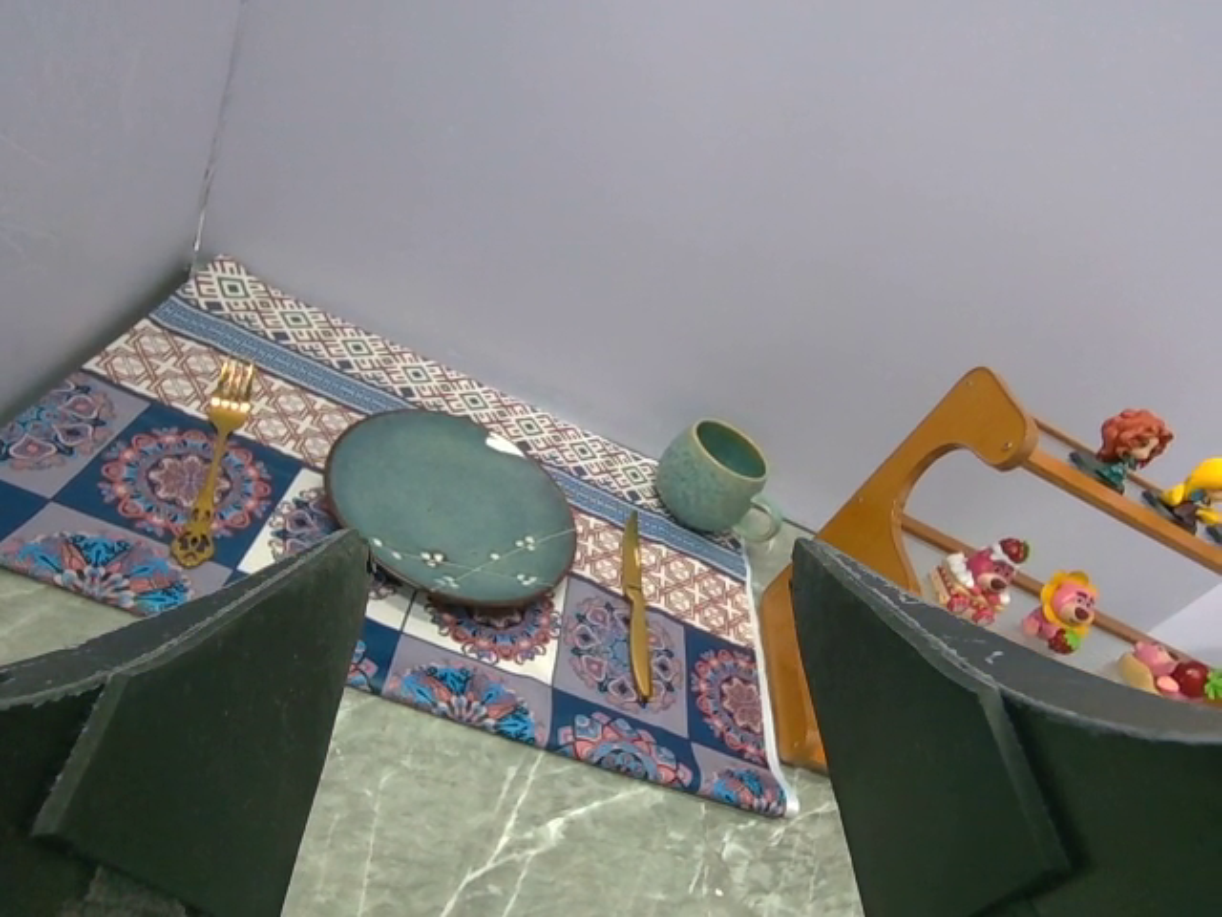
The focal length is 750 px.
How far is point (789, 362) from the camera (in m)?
0.788
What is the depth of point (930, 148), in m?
0.651
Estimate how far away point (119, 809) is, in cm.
7.4
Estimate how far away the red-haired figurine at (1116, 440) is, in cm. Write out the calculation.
Physical span ≈ 4.1 cm
Opposite edges: (1102, 426), (1142, 466)
Apparent span = √((1142 - 1102)² + (466 - 426)²) = 57 px
Distance from the camera = focal length × physical span / apparent span = 750 × 4.1 / 57 = 53.9 cm
